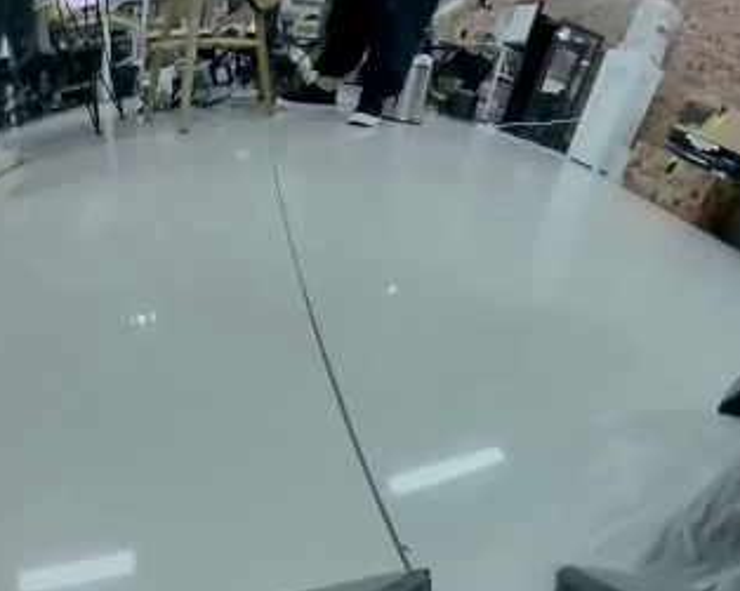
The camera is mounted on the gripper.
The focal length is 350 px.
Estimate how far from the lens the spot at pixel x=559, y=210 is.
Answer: 803 millimeters
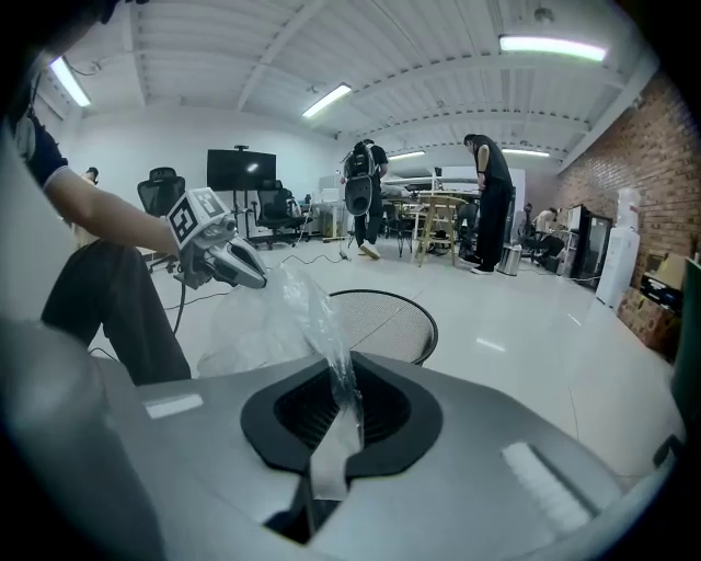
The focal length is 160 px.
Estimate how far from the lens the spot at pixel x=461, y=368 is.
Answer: 437 millimeters
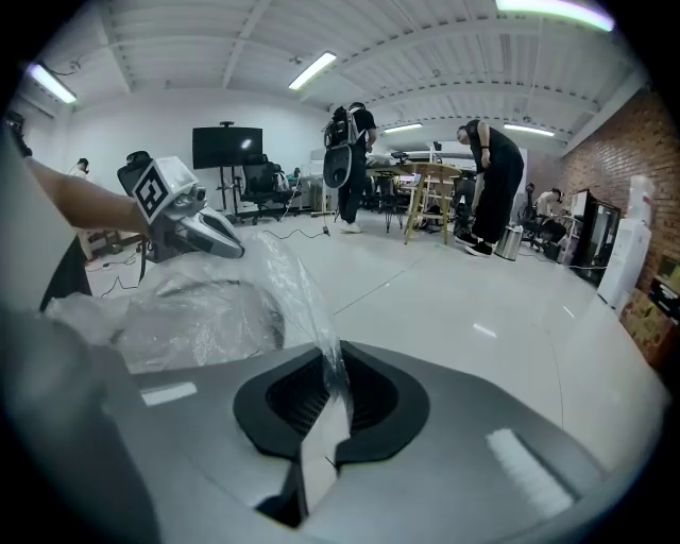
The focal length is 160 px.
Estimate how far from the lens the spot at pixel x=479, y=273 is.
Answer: 847 millimeters
